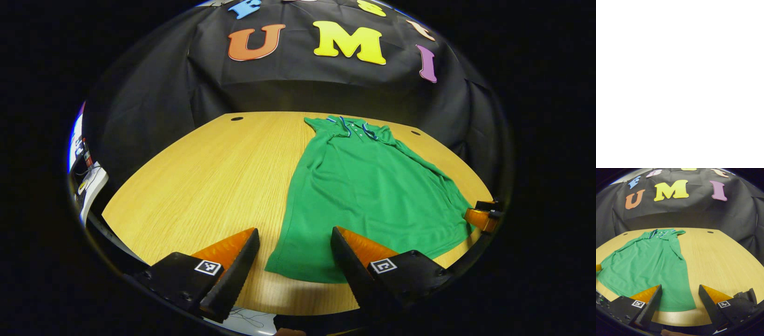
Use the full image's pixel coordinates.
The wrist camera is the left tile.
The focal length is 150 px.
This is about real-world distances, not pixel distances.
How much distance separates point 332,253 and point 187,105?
3.107 feet

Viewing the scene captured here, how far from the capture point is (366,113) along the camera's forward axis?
61.3cm

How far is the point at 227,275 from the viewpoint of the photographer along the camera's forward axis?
63mm

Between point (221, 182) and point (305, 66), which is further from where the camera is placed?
point (305, 66)

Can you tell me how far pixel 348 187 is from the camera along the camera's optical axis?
0.220 m

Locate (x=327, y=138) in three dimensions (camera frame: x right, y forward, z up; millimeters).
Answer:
(75, 347, 93)

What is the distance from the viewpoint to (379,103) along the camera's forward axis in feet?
1.873

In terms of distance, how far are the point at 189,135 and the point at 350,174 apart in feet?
1.697

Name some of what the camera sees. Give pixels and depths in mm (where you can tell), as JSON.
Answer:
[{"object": "collar", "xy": [353, 127]}, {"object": "wooden counter", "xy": [209, 177], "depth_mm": 238}, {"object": "green shirt", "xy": [367, 186], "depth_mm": 221}]

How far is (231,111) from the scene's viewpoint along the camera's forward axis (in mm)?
661

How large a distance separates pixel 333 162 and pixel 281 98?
20.25 inches

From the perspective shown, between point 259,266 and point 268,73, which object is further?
point 268,73

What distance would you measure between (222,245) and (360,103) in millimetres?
747

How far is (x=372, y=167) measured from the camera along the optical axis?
260 millimetres

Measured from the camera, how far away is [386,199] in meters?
0.197

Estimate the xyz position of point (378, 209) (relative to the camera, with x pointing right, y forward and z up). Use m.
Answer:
(0.116, 0.184, -0.058)

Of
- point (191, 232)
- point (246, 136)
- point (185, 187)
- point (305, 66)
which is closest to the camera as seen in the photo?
point (191, 232)

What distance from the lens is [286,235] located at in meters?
0.158
